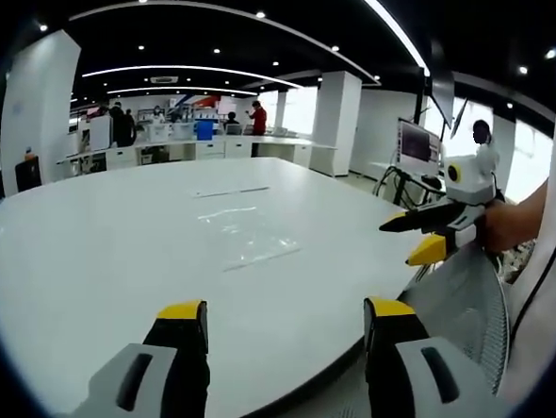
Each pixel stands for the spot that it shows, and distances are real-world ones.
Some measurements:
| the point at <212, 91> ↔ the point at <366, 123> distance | 5.14 metres |
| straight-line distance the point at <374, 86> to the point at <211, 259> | 5.67 metres |
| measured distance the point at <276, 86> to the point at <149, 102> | 4.52 metres |
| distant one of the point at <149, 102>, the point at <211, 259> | the point at <149, 102> |
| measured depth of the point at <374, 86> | 4.08 metres |
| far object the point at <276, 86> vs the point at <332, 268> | the point at <276, 86> |
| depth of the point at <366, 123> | 4.54 metres |
